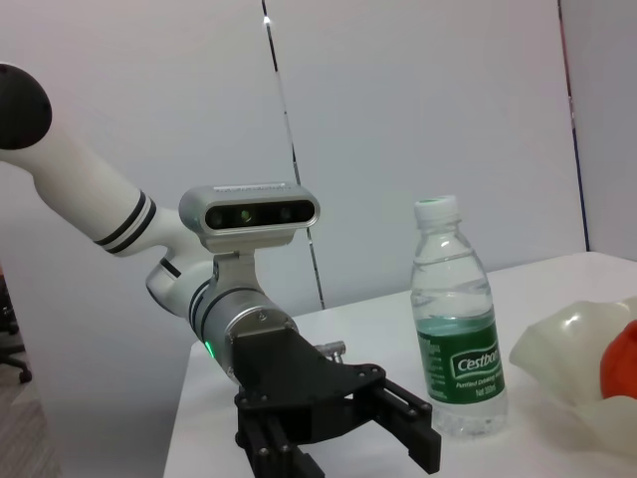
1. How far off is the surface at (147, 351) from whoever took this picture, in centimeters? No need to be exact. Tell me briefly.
The camera sees the surface at (147, 351) at a depth of 84 cm.
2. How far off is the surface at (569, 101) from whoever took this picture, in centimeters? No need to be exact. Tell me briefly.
The camera sees the surface at (569, 101) at a depth of 86 cm.
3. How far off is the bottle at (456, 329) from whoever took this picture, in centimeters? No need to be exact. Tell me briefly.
The camera sees the bottle at (456, 329) at a depth of 44 cm.
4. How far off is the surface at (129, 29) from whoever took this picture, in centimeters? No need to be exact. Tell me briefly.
The camera sees the surface at (129, 29) at a depth of 78 cm.
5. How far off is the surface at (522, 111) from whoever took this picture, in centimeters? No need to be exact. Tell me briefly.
The camera sees the surface at (522, 111) at a depth of 86 cm.
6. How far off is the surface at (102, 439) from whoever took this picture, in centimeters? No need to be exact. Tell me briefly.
The camera sees the surface at (102, 439) at a depth of 85 cm.
